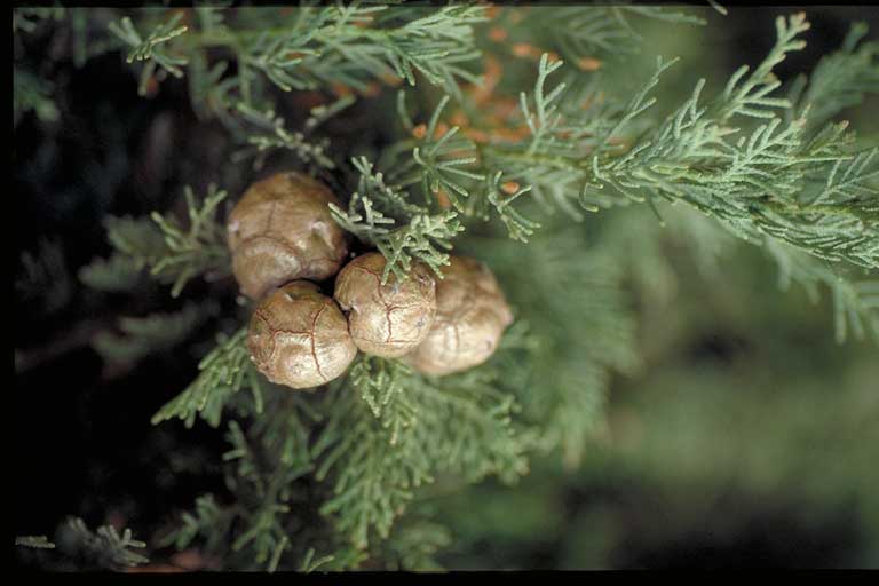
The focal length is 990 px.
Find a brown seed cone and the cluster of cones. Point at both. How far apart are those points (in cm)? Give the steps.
Brown seed cone: pixel (284, 234), depth ≈ 19.7 cm
Cluster of cones: pixel (358, 299), depth ≈ 18.7 cm
Gap in the image plane ≈ 2.0 cm
Depth gap = 19.7 − 18.7 = 1.0 cm
Straight-line distance = √(gap in the image plane² + depth gap²) = √(2.0² + 1.0²) = 2.2 cm
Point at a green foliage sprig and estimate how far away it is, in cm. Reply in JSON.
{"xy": [215, 383], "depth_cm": 19.7}
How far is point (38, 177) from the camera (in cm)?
24.9
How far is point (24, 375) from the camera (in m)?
0.242
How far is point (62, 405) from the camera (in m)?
0.244
